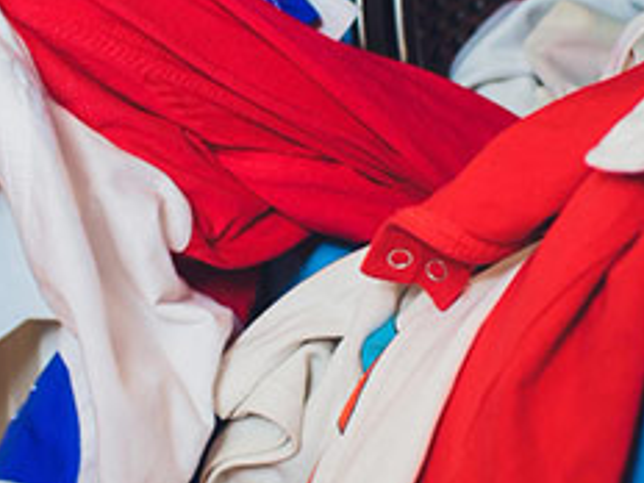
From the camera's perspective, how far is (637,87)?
1.74 feet

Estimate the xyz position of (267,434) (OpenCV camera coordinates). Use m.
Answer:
(-0.02, 0.08, 0.63)

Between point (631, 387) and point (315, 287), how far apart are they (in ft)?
0.73

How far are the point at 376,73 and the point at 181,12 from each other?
100mm

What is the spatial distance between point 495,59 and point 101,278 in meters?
0.28

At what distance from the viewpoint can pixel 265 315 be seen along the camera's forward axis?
2.16 ft

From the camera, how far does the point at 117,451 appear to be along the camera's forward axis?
60 cm

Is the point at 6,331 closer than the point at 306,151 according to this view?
No

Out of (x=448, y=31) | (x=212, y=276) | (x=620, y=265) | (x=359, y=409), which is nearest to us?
(x=620, y=265)

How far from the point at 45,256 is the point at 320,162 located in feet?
0.45

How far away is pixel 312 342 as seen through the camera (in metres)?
0.65

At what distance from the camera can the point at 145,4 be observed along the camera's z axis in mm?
610

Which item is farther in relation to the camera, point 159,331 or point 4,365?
point 4,365

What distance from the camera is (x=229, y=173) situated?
664 millimetres

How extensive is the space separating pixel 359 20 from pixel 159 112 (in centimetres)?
18

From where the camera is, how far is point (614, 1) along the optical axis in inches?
31.1

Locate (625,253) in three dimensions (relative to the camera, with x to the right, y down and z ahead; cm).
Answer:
(10, 0, 47)

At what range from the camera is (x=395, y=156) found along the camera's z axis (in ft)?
2.12

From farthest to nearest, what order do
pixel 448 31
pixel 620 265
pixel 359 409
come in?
pixel 448 31, pixel 359 409, pixel 620 265

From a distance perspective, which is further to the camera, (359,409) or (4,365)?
(4,365)

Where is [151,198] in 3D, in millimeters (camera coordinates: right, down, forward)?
(-78, -20, 647)

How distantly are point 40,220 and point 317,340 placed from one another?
139mm

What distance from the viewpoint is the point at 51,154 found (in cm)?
59
